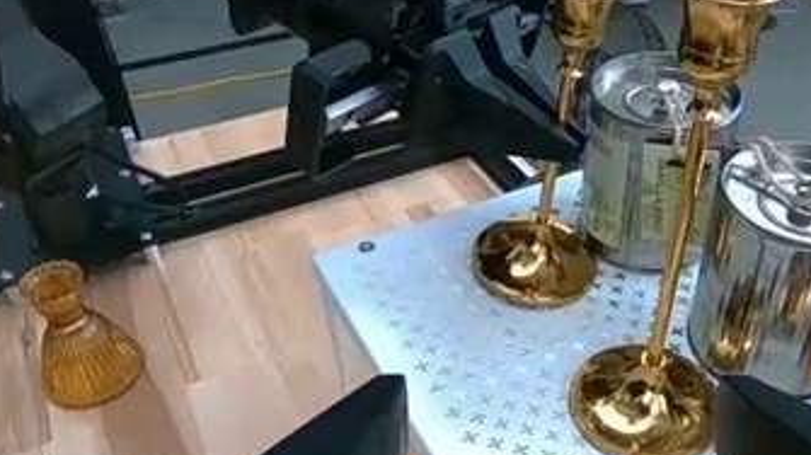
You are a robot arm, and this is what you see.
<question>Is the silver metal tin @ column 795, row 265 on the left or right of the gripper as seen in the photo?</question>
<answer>Right.</answer>
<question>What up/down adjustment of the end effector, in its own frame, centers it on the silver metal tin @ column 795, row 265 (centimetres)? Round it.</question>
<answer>Down by 5 centimetres.</answer>
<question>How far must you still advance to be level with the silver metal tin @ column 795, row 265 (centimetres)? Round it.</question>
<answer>19 centimetres.</answer>
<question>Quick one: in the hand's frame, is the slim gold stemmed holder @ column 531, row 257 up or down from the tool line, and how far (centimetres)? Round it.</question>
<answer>Down by 8 centimetres.</answer>
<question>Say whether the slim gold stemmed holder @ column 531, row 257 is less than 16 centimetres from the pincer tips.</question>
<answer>Nope.</answer>
